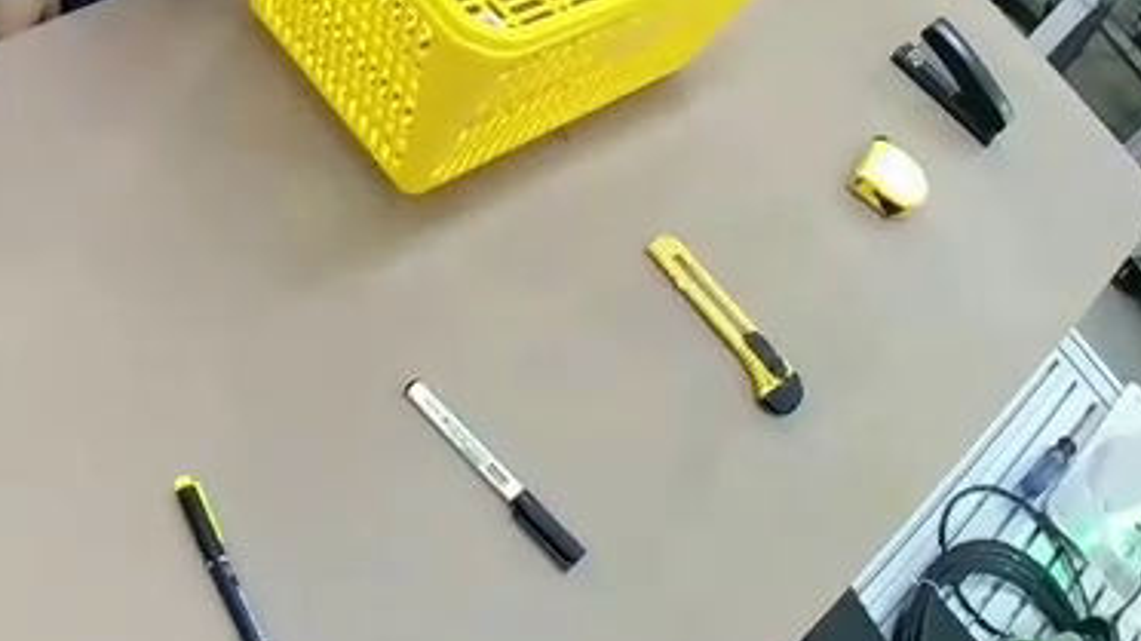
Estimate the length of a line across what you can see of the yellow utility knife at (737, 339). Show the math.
Real span ≈ 14.6 cm
Opposite edges: (654, 240), (796, 410)
Span in the image = √((796 - 654)² + (410 - 240)²) = 222 px
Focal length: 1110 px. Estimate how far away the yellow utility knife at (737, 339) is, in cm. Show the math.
Depth = focal length × real span / span in the image = 1110 × 14.6 / 222 = 73.0 cm
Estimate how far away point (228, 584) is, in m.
0.522
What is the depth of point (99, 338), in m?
0.562
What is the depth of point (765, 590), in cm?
65.1
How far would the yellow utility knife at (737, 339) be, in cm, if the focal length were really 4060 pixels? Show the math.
Depth = focal length × real span / span in the image = 4060 × 14.6 / 222 = 267.0 cm
